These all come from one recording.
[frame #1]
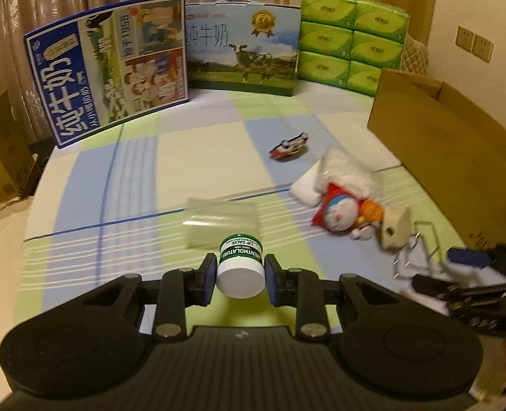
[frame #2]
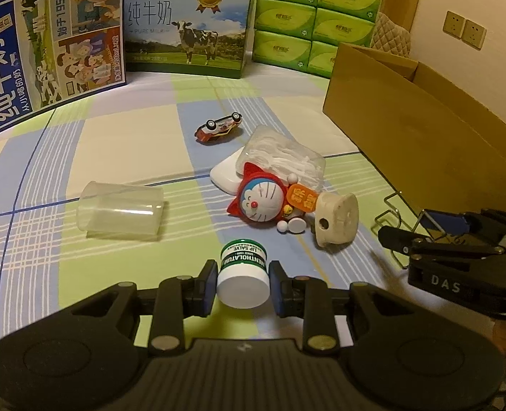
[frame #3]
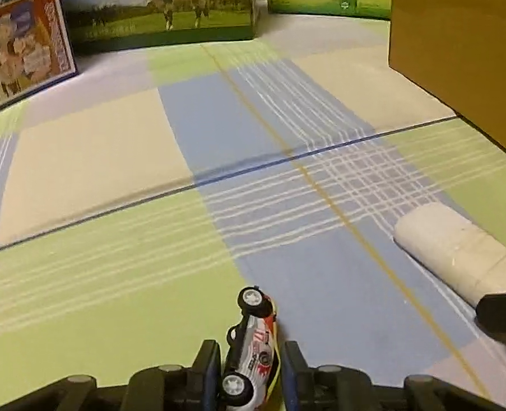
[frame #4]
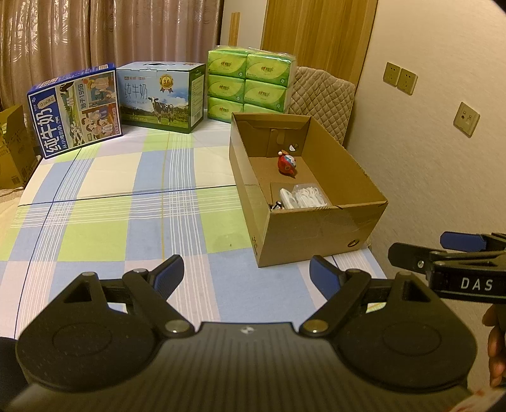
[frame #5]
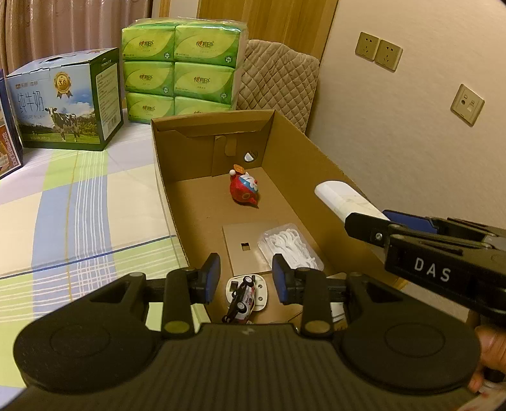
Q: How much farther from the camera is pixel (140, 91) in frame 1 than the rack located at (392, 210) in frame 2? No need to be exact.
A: 0.10 m.
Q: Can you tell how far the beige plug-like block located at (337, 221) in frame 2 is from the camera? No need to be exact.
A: About 0.21 m.
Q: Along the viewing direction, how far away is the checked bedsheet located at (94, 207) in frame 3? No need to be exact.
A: About 0.27 m.
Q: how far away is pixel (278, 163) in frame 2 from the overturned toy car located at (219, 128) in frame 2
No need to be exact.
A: About 0.10 m.
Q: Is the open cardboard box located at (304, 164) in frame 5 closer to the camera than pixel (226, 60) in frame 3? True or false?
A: True.
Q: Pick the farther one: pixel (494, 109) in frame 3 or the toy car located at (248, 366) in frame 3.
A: Pixel (494, 109) in frame 3.
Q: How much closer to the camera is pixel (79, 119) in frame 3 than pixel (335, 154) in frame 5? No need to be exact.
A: 0.51 m.
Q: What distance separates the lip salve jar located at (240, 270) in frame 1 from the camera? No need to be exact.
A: About 0.13 m.
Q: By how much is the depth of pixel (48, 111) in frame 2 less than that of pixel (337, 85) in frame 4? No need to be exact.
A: 0.51 m.
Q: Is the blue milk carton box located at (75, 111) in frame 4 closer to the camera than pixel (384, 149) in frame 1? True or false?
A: False.
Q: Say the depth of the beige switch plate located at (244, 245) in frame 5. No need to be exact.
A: About 0.34 m.
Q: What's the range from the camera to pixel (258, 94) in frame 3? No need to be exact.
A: About 0.37 m.
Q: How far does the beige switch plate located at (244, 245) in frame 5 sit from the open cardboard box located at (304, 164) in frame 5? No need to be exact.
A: About 0.15 m.
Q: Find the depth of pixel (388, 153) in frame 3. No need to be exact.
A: About 0.29 m.
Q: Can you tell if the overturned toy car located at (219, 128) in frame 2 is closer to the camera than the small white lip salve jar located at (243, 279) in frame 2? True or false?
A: False.
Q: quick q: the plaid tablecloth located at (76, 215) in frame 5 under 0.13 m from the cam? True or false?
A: False.
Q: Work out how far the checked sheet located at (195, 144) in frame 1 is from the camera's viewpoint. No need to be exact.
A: About 0.36 m.
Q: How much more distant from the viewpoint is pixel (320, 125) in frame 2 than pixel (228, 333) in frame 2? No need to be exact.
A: About 0.22 m.
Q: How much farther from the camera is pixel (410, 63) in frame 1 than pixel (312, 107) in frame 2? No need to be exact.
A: 0.23 m.
